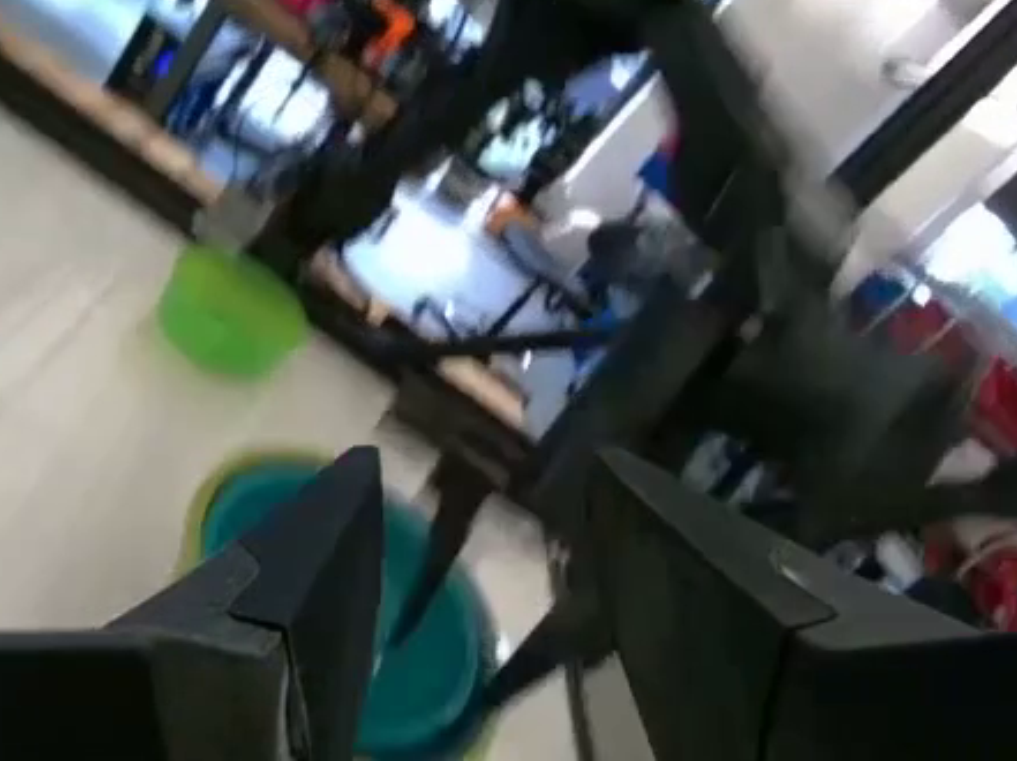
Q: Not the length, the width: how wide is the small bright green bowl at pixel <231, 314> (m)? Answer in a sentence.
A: Edge to edge, the small bright green bowl at pixel <231, 314> spans 0.106 m.
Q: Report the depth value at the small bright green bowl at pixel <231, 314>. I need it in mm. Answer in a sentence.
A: The small bright green bowl at pixel <231, 314> appears at a camera distance of 556 mm.
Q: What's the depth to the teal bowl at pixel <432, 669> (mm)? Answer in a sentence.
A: The teal bowl at pixel <432, 669> has a depth from the camera of 351 mm.
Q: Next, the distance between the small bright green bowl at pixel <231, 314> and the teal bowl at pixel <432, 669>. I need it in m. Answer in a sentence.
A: The vector from the small bright green bowl at pixel <231, 314> to the teal bowl at pixel <432, 669> has a length of 0.308 m.
